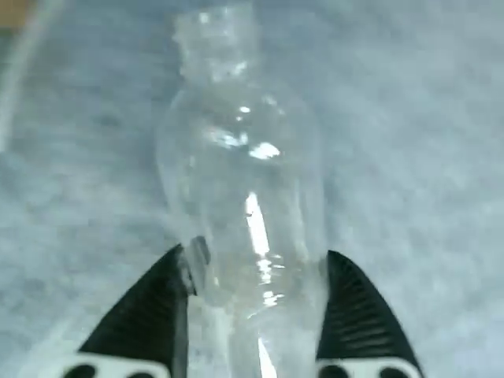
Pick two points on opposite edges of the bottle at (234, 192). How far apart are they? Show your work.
Real size: about 5.6 cm
Opposite edges: (167, 198), (321, 185)
Size in pixels = sqrt((321 - 167)^2 + (198 - 185)^2) = 155 px
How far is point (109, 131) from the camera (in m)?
0.122
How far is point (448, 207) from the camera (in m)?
0.125
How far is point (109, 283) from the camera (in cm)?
15.4
